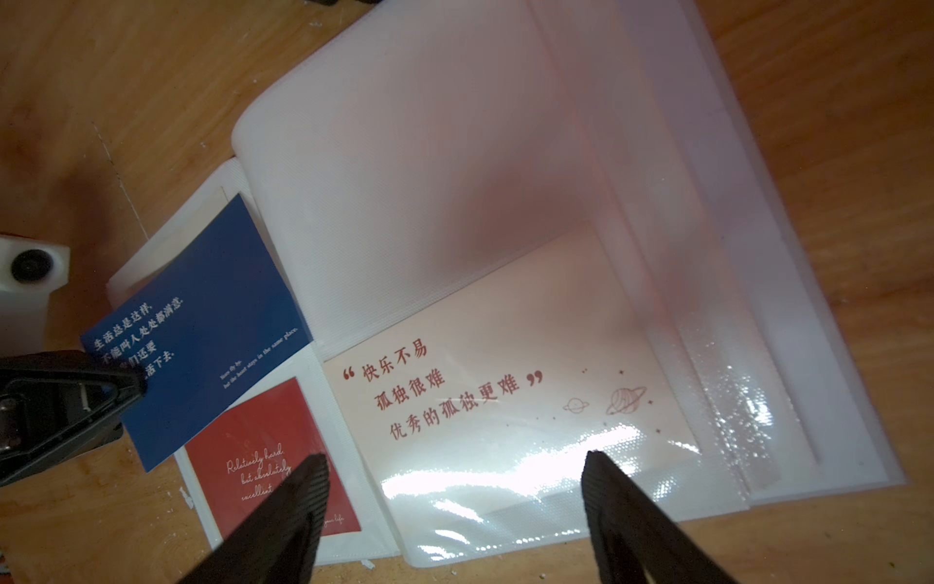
How should I move, left or right, to get my gripper in line with the white photo album at pixel x=429, y=177?
Left
how far till the fingertips are even with the white photo album at pixel x=429, y=177
(in inches)
3.8 inches
